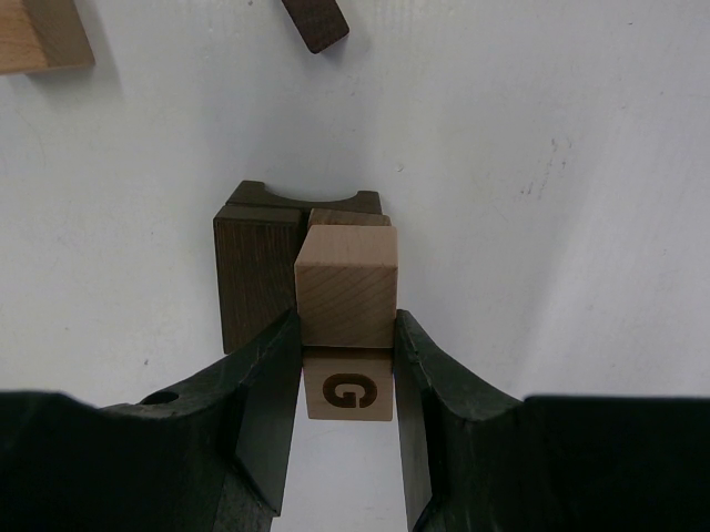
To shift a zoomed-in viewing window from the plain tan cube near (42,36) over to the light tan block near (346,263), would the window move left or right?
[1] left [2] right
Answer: [2] right
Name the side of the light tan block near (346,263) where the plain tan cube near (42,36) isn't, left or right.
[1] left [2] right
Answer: [2] right
